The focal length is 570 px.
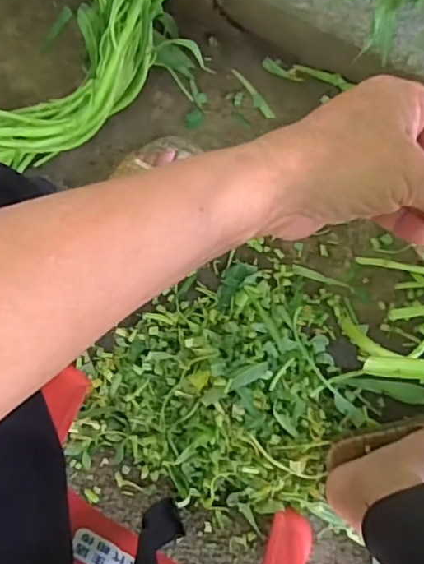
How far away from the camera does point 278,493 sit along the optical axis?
702 mm

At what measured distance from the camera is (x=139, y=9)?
57.6 cm

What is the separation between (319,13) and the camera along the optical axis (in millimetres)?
561

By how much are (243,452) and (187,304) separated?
0.186 meters

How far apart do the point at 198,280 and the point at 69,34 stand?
355mm

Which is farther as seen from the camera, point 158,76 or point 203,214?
point 158,76

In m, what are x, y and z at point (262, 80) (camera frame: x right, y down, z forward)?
(0.059, -0.241, 0.679)

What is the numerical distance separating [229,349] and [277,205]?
0.453 metres

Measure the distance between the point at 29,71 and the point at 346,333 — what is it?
0.519 m

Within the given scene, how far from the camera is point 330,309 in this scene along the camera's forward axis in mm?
698

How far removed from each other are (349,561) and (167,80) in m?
0.620

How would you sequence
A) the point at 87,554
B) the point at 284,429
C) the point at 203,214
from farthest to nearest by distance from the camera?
the point at 284,429 → the point at 87,554 → the point at 203,214

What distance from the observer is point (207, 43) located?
26.93 inches

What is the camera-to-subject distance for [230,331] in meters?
0.694

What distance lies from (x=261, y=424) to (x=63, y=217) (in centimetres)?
52.9

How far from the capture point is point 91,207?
8.25 inches

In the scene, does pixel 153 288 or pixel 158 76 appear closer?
pixel 153 288

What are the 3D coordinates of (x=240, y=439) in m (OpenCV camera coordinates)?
(0.032, 0.184, 0.683)

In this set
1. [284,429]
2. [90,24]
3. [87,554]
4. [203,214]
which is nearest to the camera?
[203,214]

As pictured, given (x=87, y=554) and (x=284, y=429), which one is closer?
(x=87, y=554)

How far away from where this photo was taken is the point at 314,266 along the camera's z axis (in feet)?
2.282

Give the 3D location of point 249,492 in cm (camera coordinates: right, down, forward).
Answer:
(4.3, 25.2, 70.4)

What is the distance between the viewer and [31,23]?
0.707 meters
